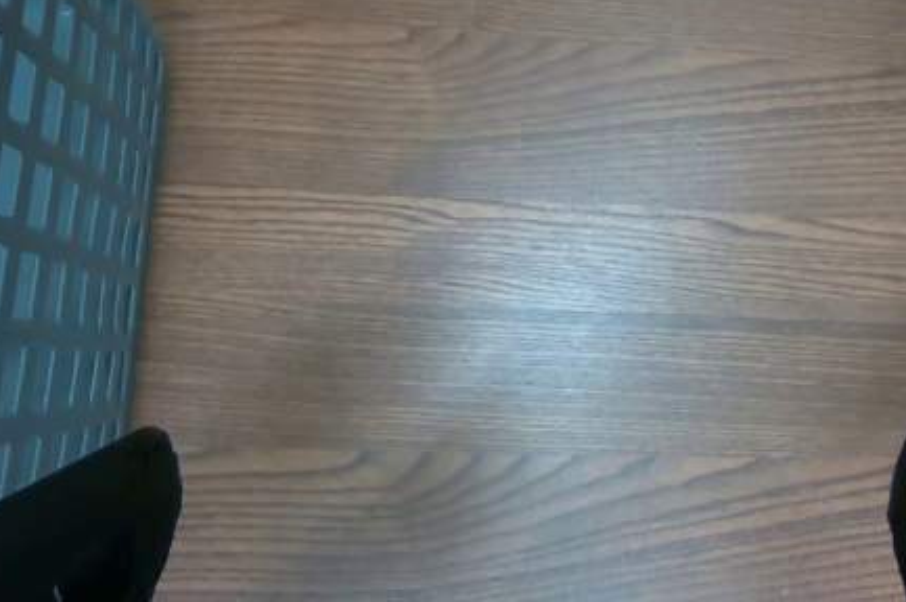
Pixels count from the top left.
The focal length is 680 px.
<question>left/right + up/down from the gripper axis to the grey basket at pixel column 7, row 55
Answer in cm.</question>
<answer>left: 18.9, then up: 2.1</answer>
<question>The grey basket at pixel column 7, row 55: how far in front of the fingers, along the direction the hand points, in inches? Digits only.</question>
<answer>7.0</answer>
